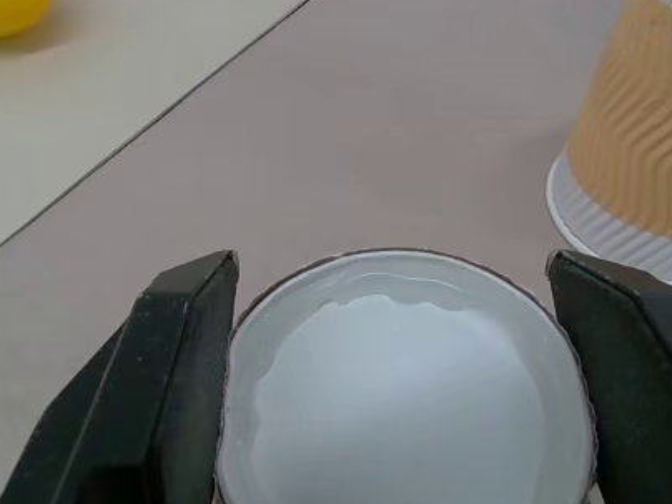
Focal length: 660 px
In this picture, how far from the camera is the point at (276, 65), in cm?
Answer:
28.7 cm.
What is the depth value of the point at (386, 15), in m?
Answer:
0.308 m.
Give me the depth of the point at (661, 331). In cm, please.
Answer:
7.3 cm.
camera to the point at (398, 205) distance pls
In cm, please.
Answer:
22.8 cm.
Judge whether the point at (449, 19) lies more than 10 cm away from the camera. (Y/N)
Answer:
Y.
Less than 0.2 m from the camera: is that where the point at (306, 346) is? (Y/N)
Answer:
Y.
